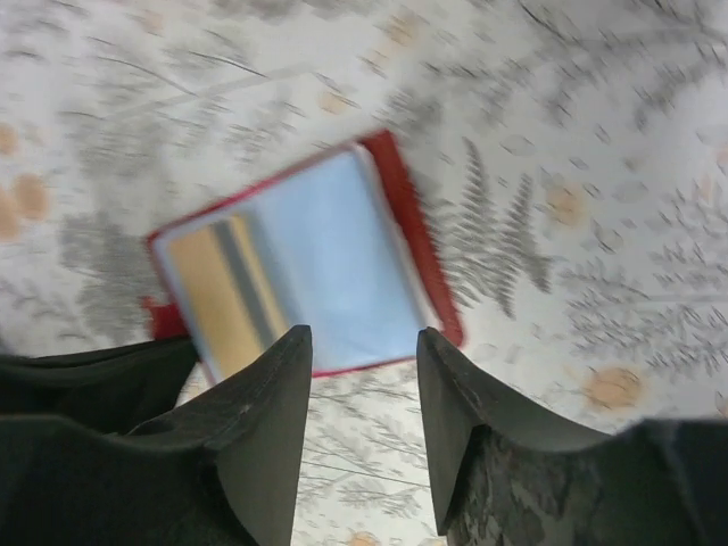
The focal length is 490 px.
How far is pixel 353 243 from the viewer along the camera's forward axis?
0.22m

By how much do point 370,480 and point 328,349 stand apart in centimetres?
8.3

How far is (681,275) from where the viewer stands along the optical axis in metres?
0.18

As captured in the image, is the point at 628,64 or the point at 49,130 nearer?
the point at 628,64

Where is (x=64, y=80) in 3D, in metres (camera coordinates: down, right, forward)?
(-0.109, -0.169, 0.277)

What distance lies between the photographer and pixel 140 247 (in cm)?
29.0

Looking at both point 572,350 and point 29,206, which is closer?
point 572,350

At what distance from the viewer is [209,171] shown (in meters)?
0.26

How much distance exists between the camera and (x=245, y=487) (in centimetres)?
7.2

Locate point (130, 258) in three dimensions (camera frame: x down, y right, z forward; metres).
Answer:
(-0.008, -0.140, 0.295)

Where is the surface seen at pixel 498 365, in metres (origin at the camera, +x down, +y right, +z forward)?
(0.042, 0.061, 0.222)

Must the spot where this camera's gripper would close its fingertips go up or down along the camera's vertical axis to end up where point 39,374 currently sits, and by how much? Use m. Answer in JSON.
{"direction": "down", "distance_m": 0.020}

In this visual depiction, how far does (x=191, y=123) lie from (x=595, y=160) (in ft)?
0.62

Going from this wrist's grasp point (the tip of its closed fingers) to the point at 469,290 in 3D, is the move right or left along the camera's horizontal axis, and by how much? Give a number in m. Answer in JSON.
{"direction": "right", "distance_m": 0.047}

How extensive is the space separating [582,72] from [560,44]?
0.01m

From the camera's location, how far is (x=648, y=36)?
6.60 inches

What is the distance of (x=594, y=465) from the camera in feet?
0.14

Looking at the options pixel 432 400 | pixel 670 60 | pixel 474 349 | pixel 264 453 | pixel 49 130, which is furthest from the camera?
pixel 49 130

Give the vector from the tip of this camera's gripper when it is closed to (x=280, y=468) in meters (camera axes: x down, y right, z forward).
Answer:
(0.019, -0.017, -0.050)

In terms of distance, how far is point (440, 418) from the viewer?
10.4 centimetres

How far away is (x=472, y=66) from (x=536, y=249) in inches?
3.04

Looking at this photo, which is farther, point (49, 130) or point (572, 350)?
point (49, 130)

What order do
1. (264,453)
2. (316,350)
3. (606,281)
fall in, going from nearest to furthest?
(264,453)
(606,281)
(316,350)

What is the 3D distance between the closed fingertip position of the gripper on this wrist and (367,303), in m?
0.08

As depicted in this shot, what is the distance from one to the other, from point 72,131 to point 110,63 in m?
0.05

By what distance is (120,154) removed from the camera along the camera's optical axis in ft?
0.90

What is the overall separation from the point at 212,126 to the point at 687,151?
20.7 cm
